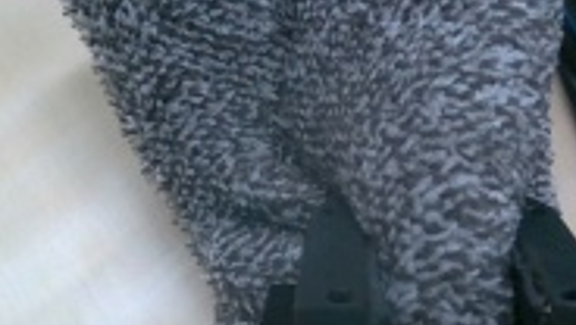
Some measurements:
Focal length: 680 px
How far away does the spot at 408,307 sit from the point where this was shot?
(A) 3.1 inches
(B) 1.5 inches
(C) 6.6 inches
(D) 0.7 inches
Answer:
(A)
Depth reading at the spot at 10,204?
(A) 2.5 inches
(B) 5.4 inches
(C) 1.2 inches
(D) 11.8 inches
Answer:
(B)
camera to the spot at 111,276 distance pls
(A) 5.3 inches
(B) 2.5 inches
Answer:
(A)
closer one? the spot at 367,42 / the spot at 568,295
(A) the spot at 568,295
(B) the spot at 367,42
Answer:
(A)
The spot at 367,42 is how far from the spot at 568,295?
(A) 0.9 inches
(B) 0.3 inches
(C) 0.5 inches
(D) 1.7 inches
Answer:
(D)
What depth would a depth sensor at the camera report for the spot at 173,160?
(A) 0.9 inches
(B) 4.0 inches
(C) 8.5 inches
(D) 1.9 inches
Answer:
(B)
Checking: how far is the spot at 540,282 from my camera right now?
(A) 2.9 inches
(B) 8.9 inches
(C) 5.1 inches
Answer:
(A)
